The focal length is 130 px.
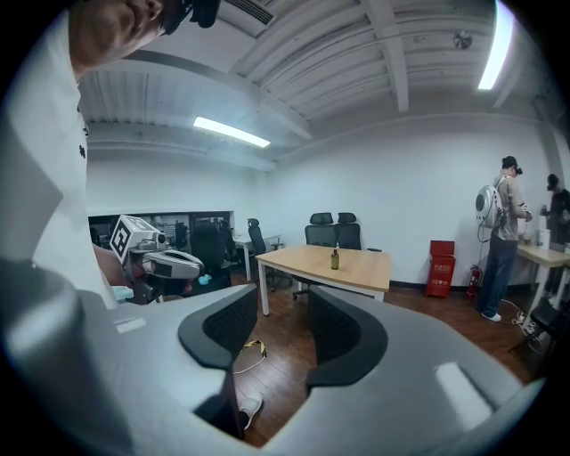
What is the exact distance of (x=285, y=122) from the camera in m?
1.612

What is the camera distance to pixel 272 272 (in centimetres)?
216.6

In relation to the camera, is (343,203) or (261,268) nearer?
(261,268)

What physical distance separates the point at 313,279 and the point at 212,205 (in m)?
2.515

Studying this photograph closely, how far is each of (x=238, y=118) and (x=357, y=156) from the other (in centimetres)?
179.6

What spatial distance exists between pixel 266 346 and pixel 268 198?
258.0cm

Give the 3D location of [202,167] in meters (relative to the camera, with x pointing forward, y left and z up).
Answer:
(2.349, 1.692, 1.214)

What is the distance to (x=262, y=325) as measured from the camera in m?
1.122

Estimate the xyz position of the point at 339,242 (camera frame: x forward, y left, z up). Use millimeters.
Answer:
(1633, -683, -192)

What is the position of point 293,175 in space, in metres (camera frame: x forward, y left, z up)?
(2.384, -0.139, 0.971)

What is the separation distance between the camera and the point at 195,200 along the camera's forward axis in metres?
2.301

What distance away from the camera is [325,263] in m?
0.992

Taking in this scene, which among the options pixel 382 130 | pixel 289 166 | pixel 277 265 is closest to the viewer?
pixel 277 265

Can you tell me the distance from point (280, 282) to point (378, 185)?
195.0 centimetres

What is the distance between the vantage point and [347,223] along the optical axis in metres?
1.700

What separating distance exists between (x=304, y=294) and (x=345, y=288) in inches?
45.36

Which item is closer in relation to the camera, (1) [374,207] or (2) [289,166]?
(1) [374,207]

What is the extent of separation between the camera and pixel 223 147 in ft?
6.739

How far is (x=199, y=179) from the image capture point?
2322mm

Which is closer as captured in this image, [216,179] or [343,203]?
[343,203]

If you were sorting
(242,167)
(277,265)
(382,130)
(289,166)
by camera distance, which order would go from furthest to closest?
(242,167) > (289,166) > (382,130) > (277,265)

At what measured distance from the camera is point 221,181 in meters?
2.624

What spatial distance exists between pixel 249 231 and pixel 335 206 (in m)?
1.299
